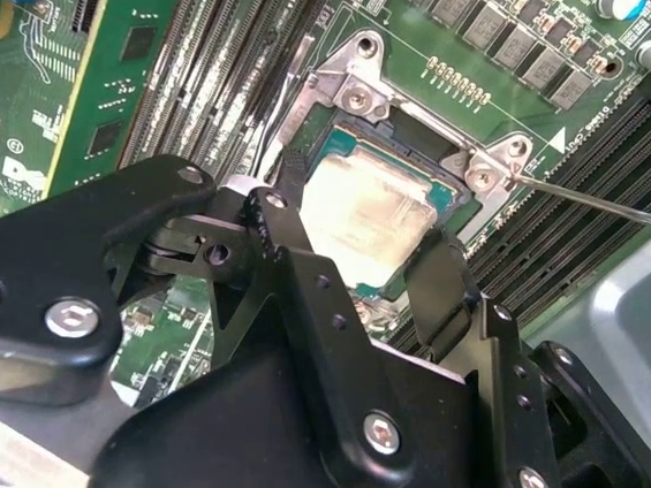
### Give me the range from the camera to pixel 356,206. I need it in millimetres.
145 mm

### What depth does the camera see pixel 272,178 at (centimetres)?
15 cm

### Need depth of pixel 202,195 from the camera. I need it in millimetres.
101 mm

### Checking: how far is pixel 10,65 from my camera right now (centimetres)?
14 cm

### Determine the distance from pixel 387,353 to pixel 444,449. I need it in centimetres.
2 cm

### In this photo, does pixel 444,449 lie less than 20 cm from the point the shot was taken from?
Yes

